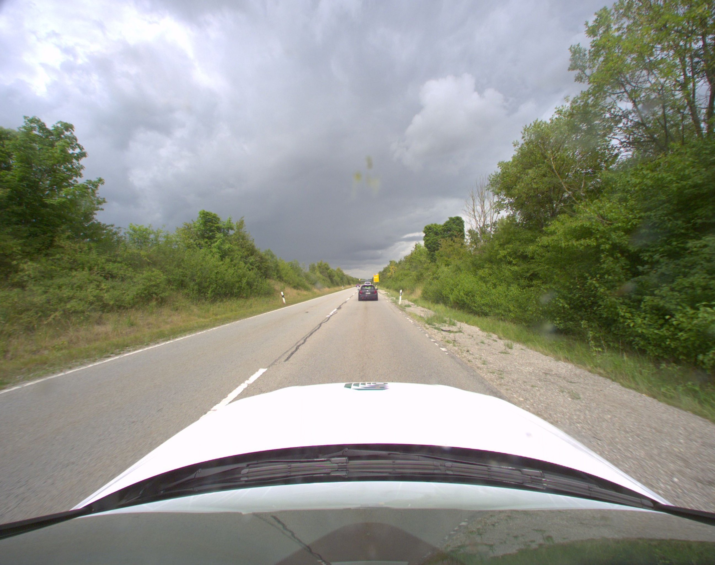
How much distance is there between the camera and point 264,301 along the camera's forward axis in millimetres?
23747

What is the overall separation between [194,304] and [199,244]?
9071 mm

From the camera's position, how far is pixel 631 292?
17.6ft

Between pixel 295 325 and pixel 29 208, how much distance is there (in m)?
13.5

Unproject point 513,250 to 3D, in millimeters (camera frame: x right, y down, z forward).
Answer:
(7121, -1438, 12621)

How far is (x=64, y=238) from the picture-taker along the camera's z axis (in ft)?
37.7

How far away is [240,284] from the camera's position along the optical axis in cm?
2107

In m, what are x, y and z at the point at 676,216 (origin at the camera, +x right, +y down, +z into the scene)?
(6.08, -1.23, 5.18)

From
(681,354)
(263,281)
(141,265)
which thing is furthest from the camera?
(263,281)

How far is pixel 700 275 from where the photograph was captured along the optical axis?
4164mm

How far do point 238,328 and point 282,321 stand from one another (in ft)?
6.56

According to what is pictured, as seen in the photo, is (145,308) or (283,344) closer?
(283,344)

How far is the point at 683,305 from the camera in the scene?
4.39 metres

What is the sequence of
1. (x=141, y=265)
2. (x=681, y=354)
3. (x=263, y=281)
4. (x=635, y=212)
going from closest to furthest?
(x=681, y=354) < (x=635, y=212) < (x=141, y=265) < (x=263, y=281)

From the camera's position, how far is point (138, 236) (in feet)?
57.5

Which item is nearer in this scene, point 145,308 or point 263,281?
point 145,308

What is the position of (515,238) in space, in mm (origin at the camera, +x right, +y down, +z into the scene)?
(7694, -2086, 13423)

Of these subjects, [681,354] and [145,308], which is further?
[145,308]

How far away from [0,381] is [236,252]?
18283 mm

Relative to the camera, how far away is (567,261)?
26.8 feet

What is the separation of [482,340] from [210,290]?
1579 cm

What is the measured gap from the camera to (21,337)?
729cm

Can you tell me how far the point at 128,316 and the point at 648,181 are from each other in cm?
1638
